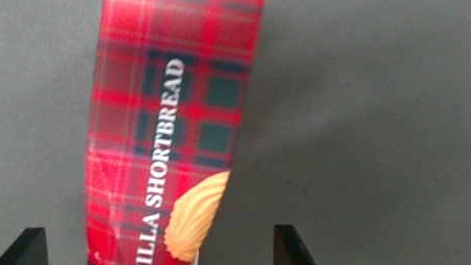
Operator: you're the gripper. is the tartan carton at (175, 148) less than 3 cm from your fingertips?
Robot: no
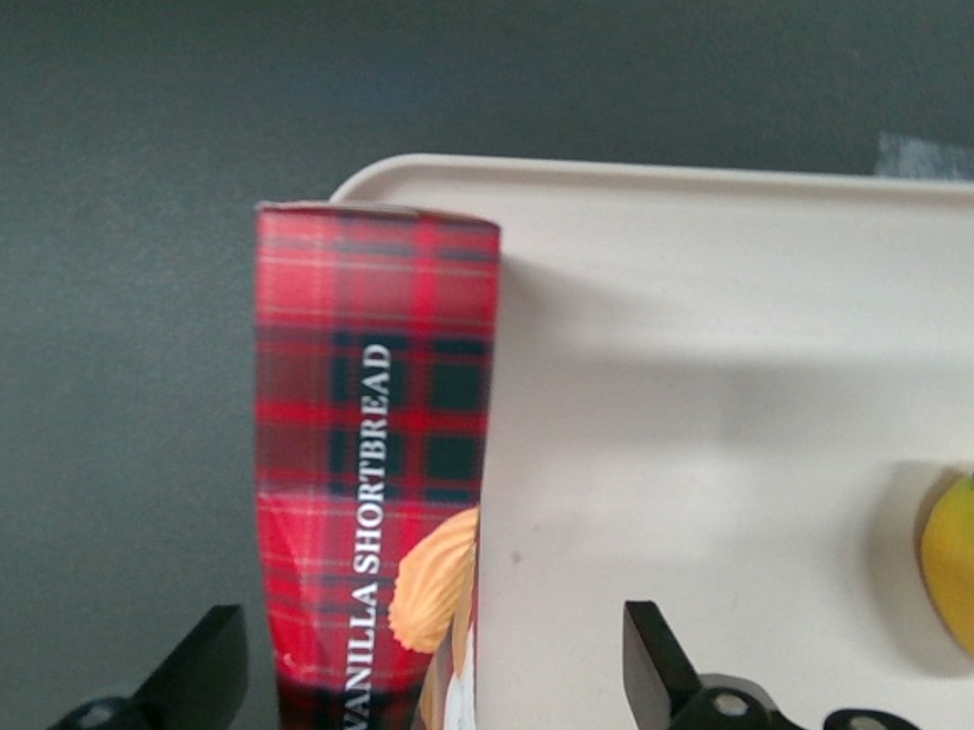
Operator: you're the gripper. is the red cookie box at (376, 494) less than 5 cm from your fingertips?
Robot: no
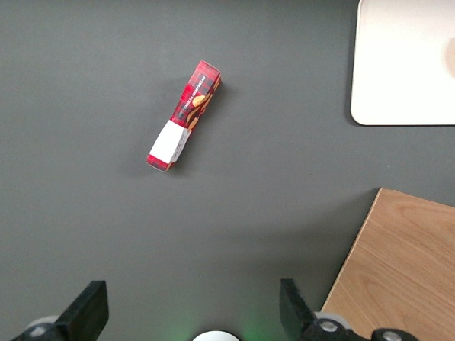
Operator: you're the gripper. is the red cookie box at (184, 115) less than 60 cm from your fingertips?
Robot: yes
